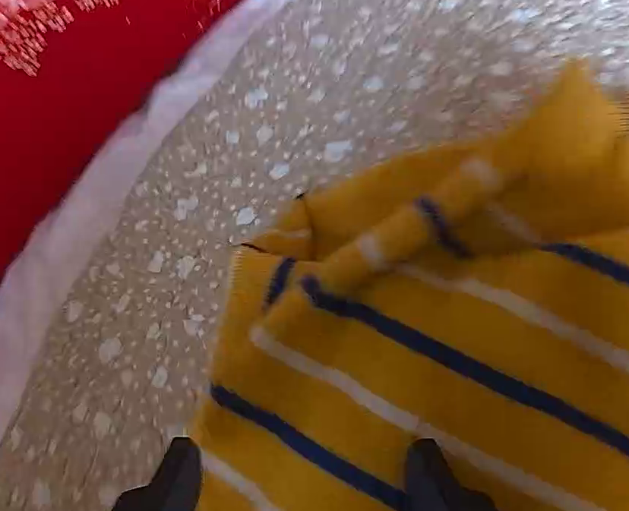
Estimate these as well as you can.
Of point [250, 162] and point [107, 99], the more remote from the camera is point [107, 99].
Point [402, 44] appears at a camera distance of twenty-seven centimetres.
The range from the camera to point [176, 44] is forty centimetres.
From the viewpoint of this photo, point [491, 444] is eleven centimetres away.
From where the picture was taken, point [605, 148] is about fourteen centimetres away.
Point [19, 502] is at a depth of twenty-one centimetres.
Straight-line distance, point [491, 444] to point [176, 44]: forty-two centimetres.
